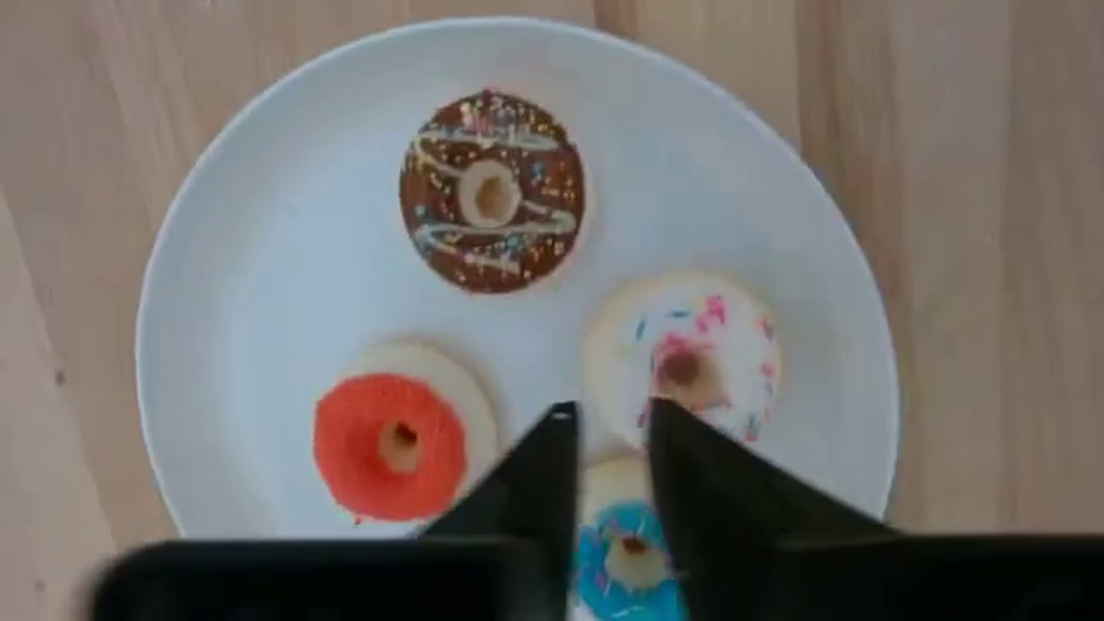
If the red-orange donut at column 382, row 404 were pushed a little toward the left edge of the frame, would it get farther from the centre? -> yes
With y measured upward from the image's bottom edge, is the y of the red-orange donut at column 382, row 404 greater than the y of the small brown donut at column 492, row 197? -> no
